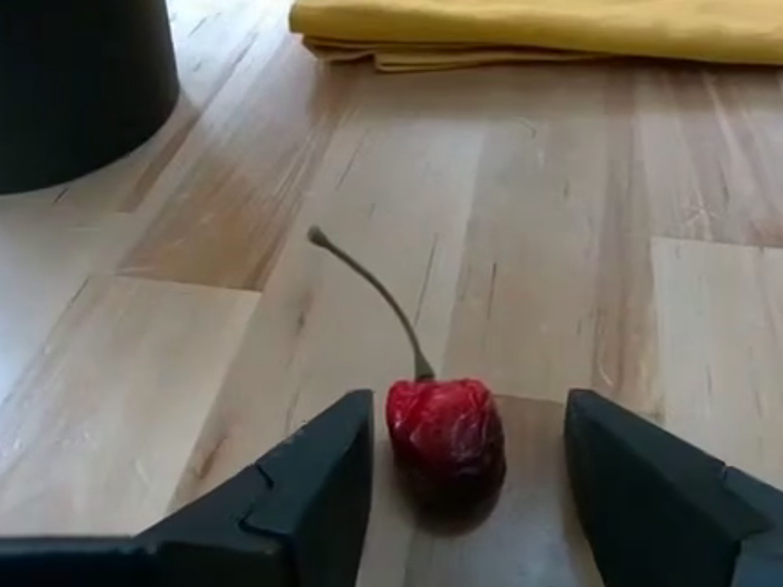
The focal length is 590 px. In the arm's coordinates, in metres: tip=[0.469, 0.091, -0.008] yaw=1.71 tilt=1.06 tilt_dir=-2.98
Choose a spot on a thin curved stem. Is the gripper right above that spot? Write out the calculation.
Thin curved stem: at (421, 362)
Going straight down, the gripper lands at: (481, 421)
Gap right in the picture ≈ -0.012 m
Gap up in the picture ≈ 0.017 m
Picture right, in the arm's axes = (cos(yaw), sin(yaw)) = (cos(1.71), sin(1.71)) = (-0.139, 0.990)
Picture up, in the arm's axes = (-sin(yaw), cos(yaw)) = (-0.990, -0.139)
Move = gap right × picture right + gap up × picture up = -0.012 × (-0.139, 0.990) + 0.017 × (-0.990, -0.139) = (-0.015, -0.014) m
Target = tip + move = (0.469, 0.091) + (-0.015, -0.014) = (0.454, 0.077) m
Length of the move = √((-0.015)² + (-0.014)²) = 0.021 m
Lined up (within 0.02 m)? 0.021 ≥ 0.02, so no
